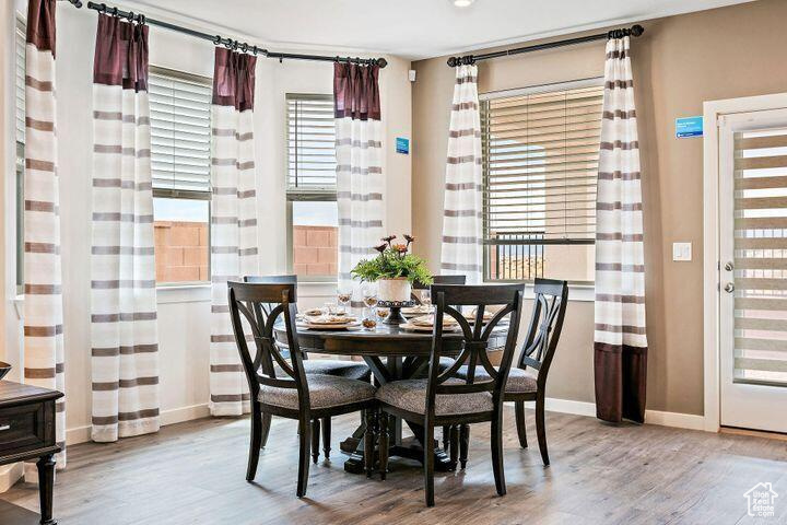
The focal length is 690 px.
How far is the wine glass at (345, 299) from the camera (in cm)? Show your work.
Edges: (344, 287), (343, 311)
Actual span ≈ 13.6 cm
Span in the image = √((344 − 343)² + (311 − 287)²) = 24 px
Distance = focal length × actual span / span in the image = 690 × 13.6 / 24 = 391.0 cm
